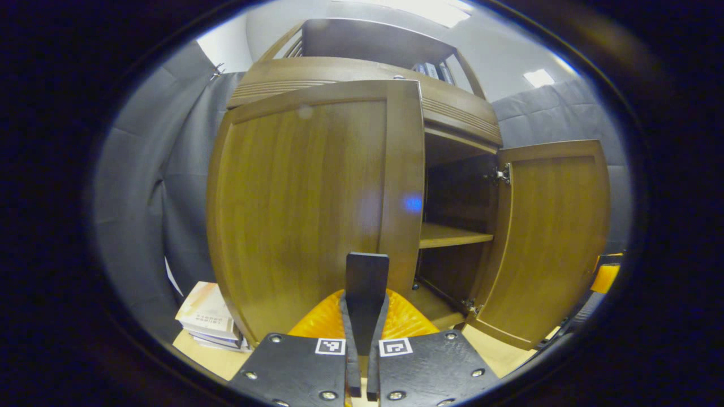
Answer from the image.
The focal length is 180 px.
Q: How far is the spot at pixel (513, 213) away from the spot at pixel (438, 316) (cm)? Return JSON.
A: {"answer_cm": 38.2}
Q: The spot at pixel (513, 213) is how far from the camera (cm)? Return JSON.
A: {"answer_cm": 29.7}
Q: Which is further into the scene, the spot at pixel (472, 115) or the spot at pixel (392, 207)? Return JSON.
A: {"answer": "spot at pixel (472, 115)"}
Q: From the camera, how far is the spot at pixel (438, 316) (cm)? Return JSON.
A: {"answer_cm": 39.8}
